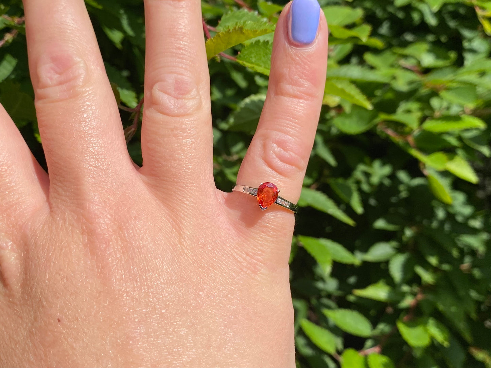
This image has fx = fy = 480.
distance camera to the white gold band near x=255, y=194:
0.126 m.
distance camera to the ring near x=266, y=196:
0.124 m.
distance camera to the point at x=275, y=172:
0.129 m.
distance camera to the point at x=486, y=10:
0.169 m.
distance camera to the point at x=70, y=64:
0.120 m.
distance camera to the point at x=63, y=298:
0.113 m.
